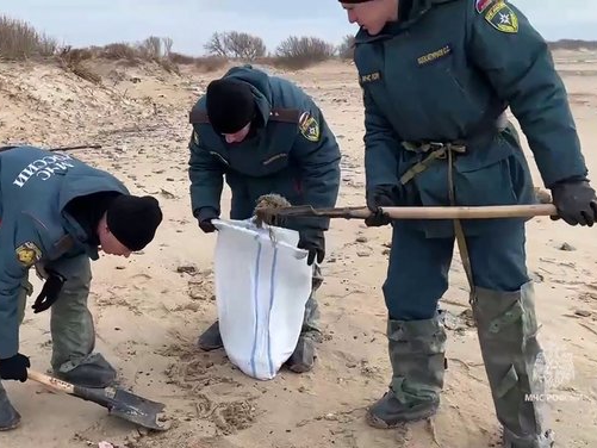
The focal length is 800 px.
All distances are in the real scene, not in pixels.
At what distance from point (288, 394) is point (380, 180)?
3.63ft

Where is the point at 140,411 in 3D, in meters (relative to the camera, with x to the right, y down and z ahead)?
(-0.63, 0.74, 3.14)

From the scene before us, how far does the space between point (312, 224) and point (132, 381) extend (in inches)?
41.9

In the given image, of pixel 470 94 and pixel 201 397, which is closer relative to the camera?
pixel 470 94

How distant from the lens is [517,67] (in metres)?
2.47

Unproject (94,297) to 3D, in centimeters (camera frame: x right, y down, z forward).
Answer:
(-113, 41, 439)

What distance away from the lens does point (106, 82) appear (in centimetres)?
1728

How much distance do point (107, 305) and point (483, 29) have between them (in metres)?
2.63

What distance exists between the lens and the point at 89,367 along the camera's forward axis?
11.3ft

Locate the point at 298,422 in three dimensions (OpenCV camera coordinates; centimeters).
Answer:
(0, 80, 321)

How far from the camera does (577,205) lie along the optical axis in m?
2.43

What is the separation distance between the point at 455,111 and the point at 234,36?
48389mm

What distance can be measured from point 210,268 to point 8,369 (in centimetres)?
218

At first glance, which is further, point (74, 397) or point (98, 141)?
point (98, 141)

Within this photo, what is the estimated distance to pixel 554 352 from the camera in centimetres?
376

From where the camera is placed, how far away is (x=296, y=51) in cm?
4575

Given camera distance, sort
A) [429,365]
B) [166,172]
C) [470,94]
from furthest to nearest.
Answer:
[166,172] > [429,365] > [470,94]

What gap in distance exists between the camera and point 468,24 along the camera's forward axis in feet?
8.19

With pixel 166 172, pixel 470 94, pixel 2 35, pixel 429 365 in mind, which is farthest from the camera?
pixel 2 35

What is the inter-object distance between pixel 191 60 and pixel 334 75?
6.44 m

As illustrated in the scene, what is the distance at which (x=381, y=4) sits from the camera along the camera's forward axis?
8.38ft

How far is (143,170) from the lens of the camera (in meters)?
7.80
